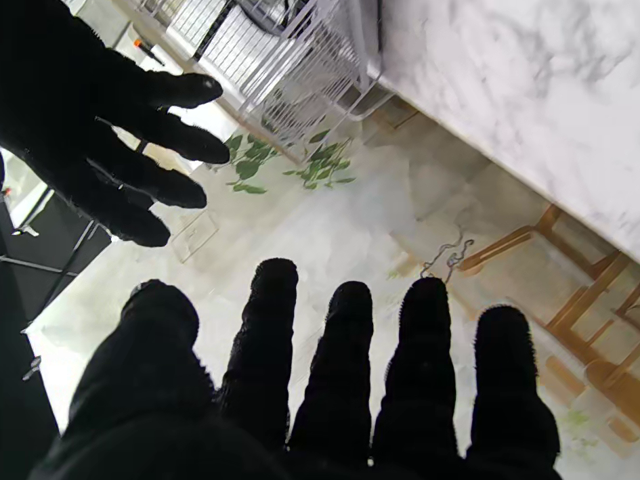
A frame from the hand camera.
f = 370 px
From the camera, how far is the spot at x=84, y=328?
~0.968 metres
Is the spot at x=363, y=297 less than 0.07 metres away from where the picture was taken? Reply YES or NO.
NO
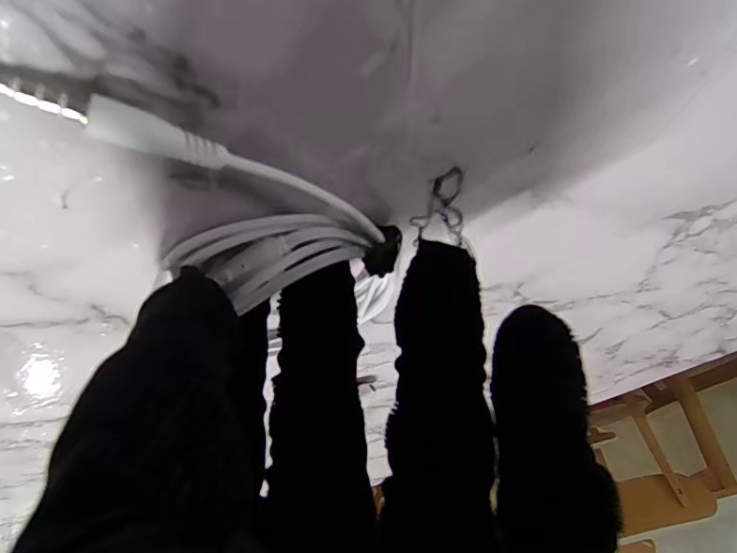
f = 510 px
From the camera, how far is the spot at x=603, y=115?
~0.121 metres
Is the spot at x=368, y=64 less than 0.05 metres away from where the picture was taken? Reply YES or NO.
NO
